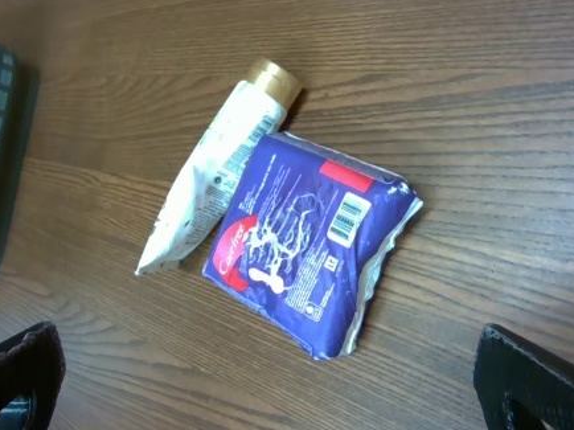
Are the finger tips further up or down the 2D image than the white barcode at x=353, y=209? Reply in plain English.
The finger tips are further down in the 2D image.

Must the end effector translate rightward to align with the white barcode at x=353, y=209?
Yep.

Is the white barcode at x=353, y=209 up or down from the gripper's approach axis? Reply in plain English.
It's down.

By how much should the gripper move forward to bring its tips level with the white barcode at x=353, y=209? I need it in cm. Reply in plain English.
17.7 centimeters.

